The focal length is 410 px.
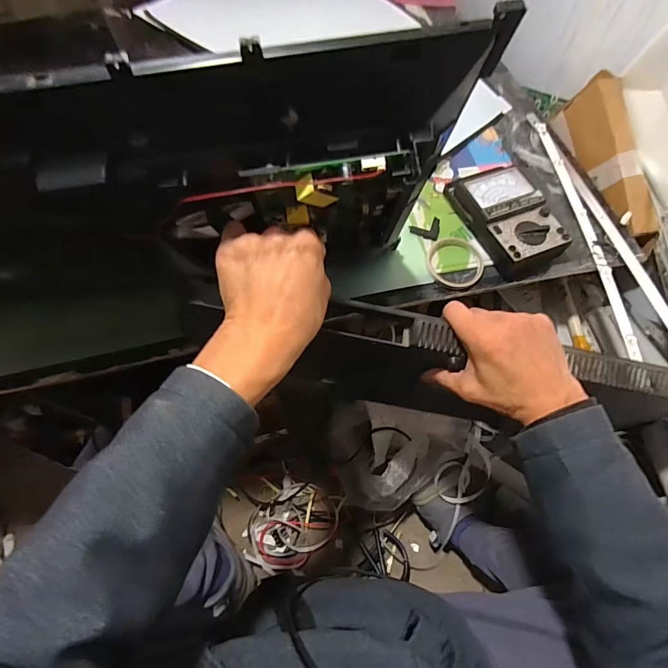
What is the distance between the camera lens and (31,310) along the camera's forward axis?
1.863ft

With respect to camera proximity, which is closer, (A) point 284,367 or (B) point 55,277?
(A) point 284,367

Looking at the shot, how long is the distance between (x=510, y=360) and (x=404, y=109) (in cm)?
22.4

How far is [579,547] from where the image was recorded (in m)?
0.33

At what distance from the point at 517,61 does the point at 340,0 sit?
41.9 centimetres

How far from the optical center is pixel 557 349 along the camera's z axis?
0.37 meters

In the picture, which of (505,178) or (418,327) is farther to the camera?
(505,178)

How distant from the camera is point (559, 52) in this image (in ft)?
2.68

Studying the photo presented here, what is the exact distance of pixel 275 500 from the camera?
74.6cm

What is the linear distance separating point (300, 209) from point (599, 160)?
0.64 metres

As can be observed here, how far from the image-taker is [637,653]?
29.3 cm

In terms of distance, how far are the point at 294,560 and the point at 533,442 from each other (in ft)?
1.70

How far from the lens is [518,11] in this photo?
0.765 feet

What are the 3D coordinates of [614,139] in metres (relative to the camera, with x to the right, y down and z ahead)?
(0.458, -0.317, 0.670)

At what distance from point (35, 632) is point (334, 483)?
0.59 m

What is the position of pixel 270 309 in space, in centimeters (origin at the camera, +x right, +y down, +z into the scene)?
(-4.8, -1.8, 30.8)

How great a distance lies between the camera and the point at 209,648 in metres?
0.32

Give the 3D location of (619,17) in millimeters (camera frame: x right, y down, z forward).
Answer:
(475, -526, 683)

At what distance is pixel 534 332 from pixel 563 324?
467 mm

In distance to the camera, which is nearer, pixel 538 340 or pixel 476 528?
pixel 538 340

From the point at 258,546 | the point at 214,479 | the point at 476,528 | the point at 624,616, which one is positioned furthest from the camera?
the point at 258,546

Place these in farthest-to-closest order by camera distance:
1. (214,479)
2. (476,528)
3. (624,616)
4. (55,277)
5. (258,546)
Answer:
(258,546)
(476,528)
(55,277)
(624,616)
(214,479)

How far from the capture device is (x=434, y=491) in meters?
0.68
